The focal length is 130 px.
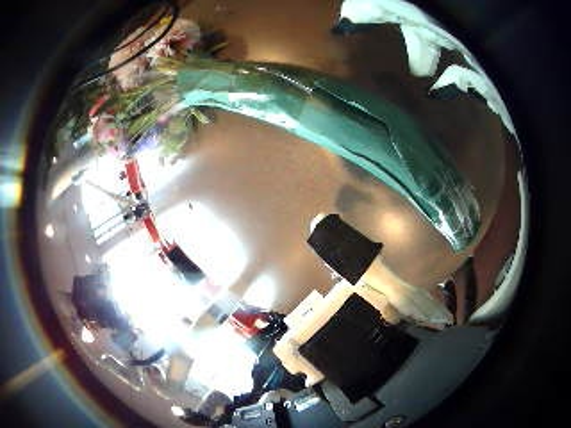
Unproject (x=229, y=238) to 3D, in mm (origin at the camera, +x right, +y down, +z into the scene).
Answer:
(-84, 44, 208)

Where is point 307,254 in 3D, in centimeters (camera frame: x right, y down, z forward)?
(2.9, 4.7, 14.2)

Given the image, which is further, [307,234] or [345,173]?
[307,234]

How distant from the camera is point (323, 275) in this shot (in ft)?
0.478

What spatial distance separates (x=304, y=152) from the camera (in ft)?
0.319

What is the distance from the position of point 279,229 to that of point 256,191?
0.154 feet

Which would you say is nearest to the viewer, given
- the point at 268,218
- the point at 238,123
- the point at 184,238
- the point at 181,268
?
the point at 238,123

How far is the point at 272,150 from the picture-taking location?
109 millimetres

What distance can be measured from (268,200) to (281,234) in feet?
0.133

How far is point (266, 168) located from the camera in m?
0.119

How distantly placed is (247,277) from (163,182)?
0.309 meters

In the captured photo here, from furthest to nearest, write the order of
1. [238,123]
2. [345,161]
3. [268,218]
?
[268,218]
[238,123]
[345,161]

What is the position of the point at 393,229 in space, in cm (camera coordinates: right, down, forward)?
(8.9, 1.5, 8.7)

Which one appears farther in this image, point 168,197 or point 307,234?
point 168,197

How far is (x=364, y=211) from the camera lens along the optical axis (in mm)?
94

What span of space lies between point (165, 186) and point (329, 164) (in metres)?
0.375

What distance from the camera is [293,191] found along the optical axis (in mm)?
117

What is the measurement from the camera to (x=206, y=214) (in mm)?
213

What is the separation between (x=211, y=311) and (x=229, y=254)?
1.108ft

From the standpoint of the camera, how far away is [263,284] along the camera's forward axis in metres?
0.228

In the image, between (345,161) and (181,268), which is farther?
(181,268)

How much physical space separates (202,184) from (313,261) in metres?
0.183

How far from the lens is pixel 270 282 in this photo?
212 millimetres
